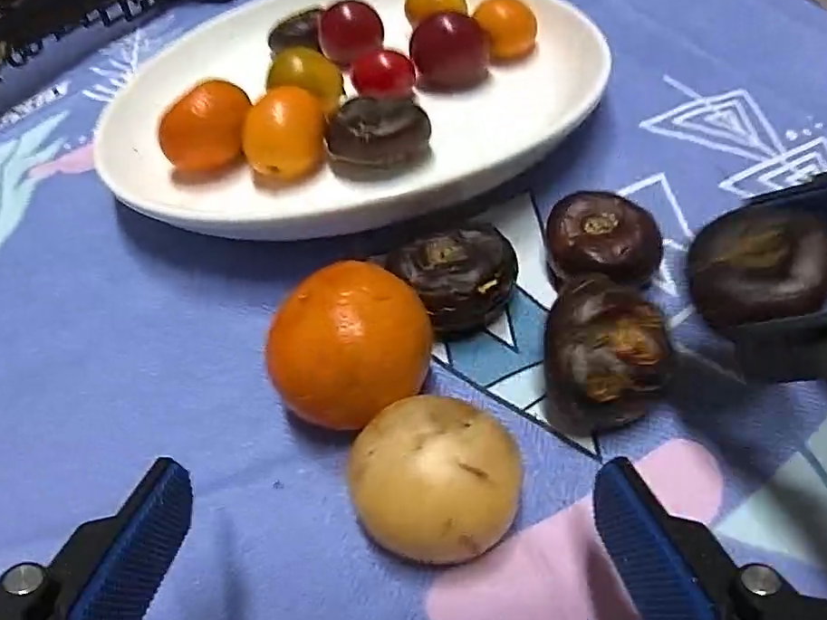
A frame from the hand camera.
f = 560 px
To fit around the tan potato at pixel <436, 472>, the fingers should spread 39 mm.
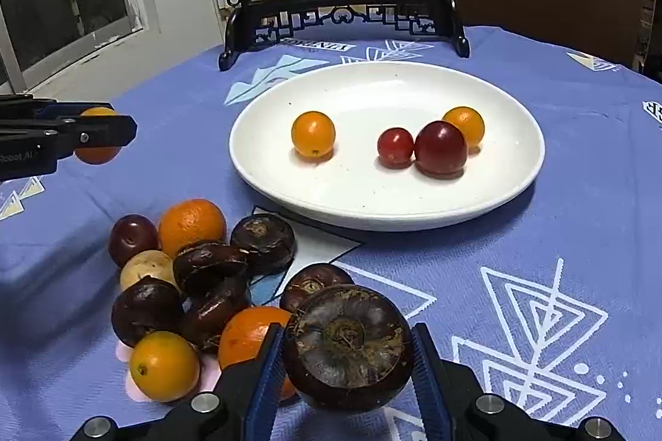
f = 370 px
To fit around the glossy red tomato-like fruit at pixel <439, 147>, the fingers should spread 38 mm.
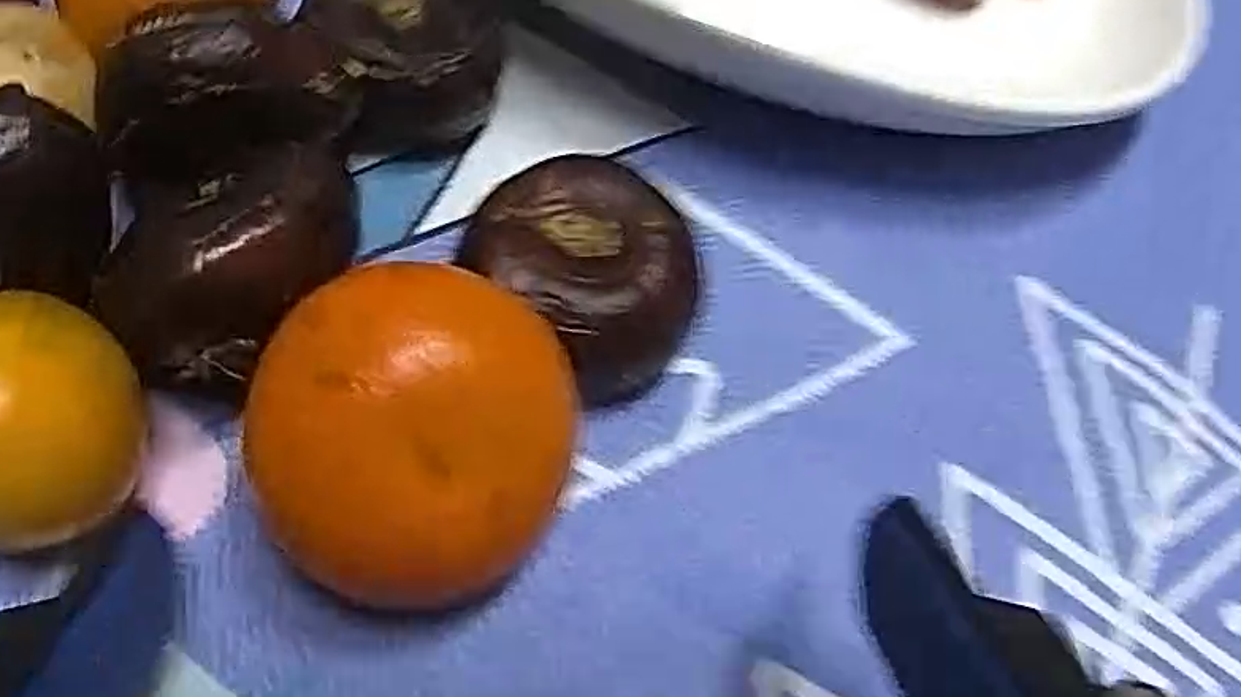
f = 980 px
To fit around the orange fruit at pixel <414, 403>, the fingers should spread 40 mm.
